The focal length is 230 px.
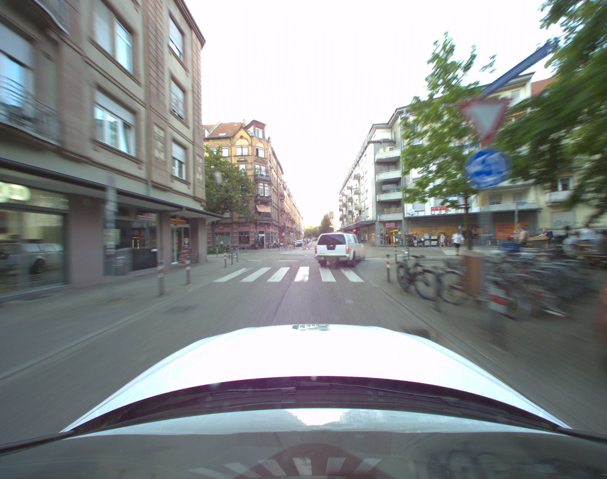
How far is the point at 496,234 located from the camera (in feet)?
82.1

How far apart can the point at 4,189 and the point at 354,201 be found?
1730 inches

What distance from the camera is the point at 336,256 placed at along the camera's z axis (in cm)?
1090

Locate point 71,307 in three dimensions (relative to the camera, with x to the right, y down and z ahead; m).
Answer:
(-5.32, 1.55, 5.12)

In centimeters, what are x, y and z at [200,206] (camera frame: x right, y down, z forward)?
(-727, -214, 1538)

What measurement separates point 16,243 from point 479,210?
3392 centimetres

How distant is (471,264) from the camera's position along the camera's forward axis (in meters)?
9.51

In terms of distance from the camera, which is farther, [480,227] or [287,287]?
[480,227]

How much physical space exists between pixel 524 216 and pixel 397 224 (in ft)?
41.2

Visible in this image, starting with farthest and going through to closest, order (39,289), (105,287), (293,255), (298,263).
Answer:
1. (293,255)
2. (298,263)
3. (105,287)
4. (39,289)

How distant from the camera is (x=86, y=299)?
577 cm

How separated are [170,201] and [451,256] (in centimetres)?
1691

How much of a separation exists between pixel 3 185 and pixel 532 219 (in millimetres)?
35587

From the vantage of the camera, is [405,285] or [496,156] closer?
[496,156]

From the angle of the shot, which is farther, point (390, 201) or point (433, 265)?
point (390, 201)

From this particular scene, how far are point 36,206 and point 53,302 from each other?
2797 mm

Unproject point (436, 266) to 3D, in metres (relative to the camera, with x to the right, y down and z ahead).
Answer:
(2.59, 0.56, 4.57)

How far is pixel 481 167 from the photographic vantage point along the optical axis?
11.4 feet

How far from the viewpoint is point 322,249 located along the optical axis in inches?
441

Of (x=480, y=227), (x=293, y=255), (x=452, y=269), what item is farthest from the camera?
(x=480, y=227)

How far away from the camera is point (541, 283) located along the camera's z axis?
4.00 m

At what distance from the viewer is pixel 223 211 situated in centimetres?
3235

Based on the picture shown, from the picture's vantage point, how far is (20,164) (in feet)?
16.2
